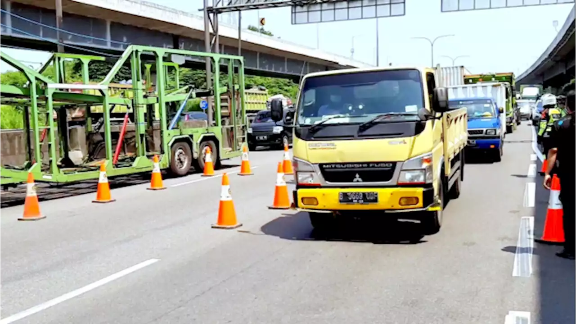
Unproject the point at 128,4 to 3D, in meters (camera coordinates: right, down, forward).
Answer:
(-7.75, -7.63, 31.53)

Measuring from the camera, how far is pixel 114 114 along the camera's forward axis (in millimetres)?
17453

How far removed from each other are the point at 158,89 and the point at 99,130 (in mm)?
1936

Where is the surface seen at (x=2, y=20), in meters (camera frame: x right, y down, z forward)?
(-11.81, -5.87, 26.88)

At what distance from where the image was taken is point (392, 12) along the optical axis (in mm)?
31031

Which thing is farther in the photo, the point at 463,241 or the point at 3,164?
the point at 3,164

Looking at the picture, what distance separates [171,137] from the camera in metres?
16.4

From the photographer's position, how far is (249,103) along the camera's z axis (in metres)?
46.5

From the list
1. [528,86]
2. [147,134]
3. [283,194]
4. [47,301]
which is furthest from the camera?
[528,86]

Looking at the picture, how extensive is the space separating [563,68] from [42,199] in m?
60.1

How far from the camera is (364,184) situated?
7.82 m

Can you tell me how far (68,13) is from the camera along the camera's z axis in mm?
30203

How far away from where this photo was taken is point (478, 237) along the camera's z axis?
27.1 ft

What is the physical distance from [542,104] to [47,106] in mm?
22297

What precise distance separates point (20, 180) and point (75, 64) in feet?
48.6

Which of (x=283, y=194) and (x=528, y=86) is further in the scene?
(x=528, y=86)

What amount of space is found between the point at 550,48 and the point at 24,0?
4745cm

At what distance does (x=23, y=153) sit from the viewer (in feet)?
62.6

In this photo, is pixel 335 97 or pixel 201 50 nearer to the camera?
pixel 335 97

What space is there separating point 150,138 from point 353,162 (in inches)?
391

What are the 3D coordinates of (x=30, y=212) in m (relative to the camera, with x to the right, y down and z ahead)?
(-4.29, 0.85, 10.80)

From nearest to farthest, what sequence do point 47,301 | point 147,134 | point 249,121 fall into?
point 47,301, point 147,134, point 249,121

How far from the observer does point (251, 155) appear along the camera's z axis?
2509cm
